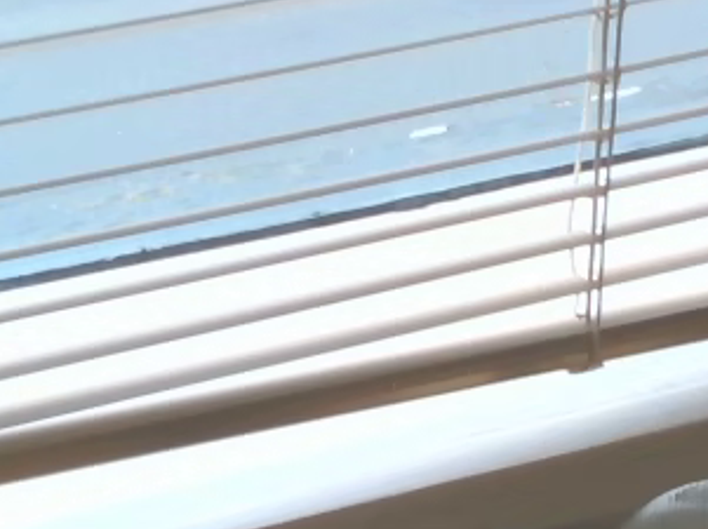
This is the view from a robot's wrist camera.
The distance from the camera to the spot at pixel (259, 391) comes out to 48.1 cm.
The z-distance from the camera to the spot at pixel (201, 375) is 46.5 cm.
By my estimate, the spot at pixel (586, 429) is 50.6 cm from the camera.
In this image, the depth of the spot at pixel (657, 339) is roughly 49.7 cm.
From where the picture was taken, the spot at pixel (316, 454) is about 50.4 cm away.
